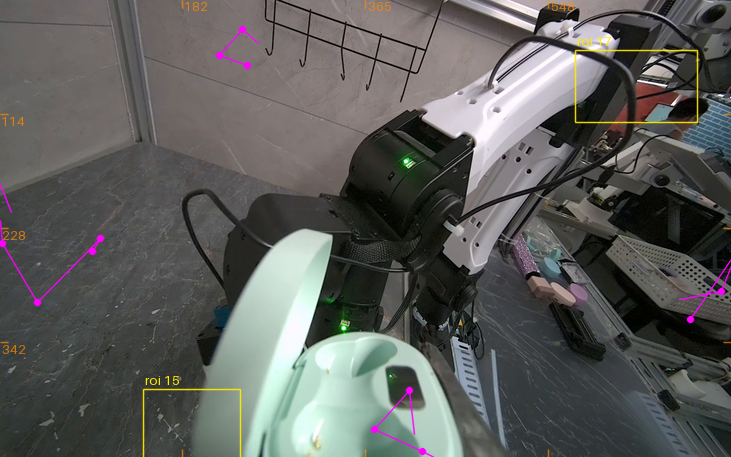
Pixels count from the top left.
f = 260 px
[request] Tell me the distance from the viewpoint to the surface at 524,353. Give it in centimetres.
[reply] 50.0
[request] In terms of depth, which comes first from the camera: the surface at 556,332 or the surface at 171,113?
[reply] surface at 556,332
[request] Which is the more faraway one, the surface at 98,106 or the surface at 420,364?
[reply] surface at 98,106
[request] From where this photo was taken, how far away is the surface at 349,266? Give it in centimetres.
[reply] 17.6
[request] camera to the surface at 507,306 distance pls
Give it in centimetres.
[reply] 58.4
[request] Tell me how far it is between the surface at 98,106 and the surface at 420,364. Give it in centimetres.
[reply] 83.6
